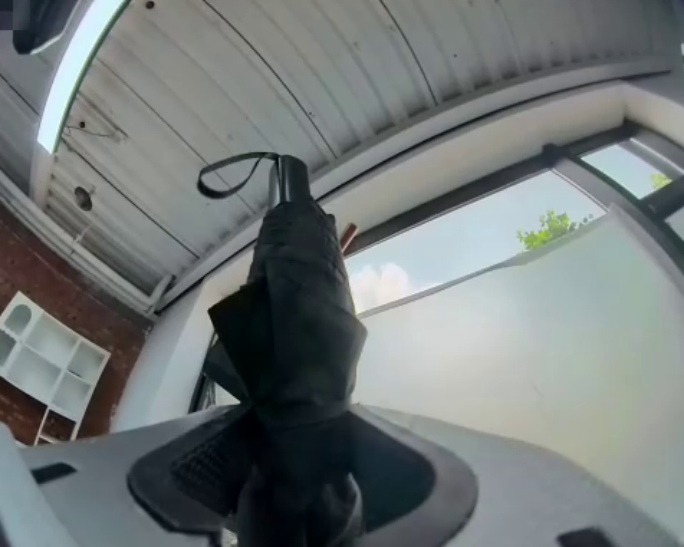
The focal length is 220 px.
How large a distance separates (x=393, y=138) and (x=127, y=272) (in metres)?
2.91

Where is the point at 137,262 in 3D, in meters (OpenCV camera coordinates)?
(-2.200, -0.196, 1.742)

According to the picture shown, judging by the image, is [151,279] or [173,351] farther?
[151,279]

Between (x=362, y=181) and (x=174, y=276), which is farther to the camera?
(x=174, y=276)

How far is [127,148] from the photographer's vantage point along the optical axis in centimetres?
103.5

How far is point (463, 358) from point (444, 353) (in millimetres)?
69

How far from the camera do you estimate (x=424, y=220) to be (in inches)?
50.28

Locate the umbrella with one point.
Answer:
[302,325]

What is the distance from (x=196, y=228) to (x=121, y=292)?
1.08 meters

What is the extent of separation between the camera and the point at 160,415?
0.83 metres

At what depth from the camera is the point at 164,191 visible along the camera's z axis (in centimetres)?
132.9

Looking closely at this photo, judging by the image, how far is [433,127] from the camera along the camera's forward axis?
3.576ft

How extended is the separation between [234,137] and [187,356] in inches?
60.07

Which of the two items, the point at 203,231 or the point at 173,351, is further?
the point at 203,231

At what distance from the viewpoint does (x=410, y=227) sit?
4.287 ft

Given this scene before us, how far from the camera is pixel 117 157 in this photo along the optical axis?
1.05 m

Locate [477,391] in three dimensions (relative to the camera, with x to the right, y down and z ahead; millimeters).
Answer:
(465, 370, 620)

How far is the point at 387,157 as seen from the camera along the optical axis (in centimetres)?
120.4
